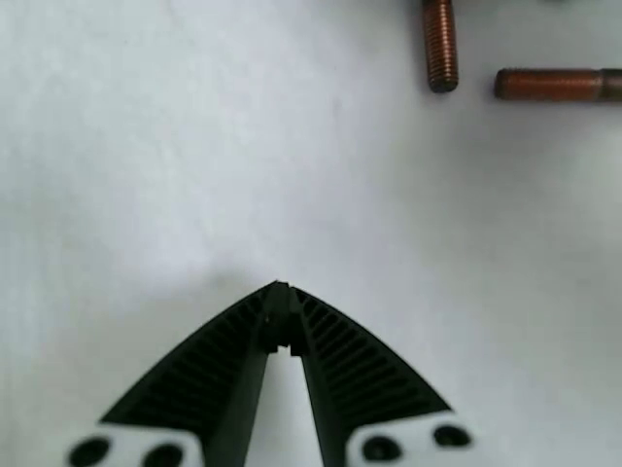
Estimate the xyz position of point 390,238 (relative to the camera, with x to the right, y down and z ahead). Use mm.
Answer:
(26, 2, 143)

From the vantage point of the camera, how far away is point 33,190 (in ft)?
0.519

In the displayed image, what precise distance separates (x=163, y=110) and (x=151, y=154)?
17 millimetres

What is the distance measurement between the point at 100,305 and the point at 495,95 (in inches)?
5.92

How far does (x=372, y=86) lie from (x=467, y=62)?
0.108 ft

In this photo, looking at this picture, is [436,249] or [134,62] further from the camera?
[134,62]

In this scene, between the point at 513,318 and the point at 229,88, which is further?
the point at 229,88

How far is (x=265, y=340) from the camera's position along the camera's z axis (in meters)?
0.113

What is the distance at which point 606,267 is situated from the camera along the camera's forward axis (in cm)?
13.5

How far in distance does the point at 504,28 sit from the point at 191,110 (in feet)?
0.366

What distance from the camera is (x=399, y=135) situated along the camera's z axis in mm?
148

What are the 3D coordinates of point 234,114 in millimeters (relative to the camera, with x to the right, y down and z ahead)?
(-27, -42, 155)

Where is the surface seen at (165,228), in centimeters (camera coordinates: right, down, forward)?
(-5.0, -0.2, 15.1)

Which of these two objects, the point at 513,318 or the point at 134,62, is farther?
the point at 134,62

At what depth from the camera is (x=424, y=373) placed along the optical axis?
0.137 metres

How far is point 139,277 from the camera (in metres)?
0.150

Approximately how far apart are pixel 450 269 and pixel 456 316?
0.015 m

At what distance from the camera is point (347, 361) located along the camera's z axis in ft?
0.320

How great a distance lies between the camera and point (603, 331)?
0.436 feet

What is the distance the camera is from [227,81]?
0.514 ft

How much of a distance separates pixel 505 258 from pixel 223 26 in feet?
0.415
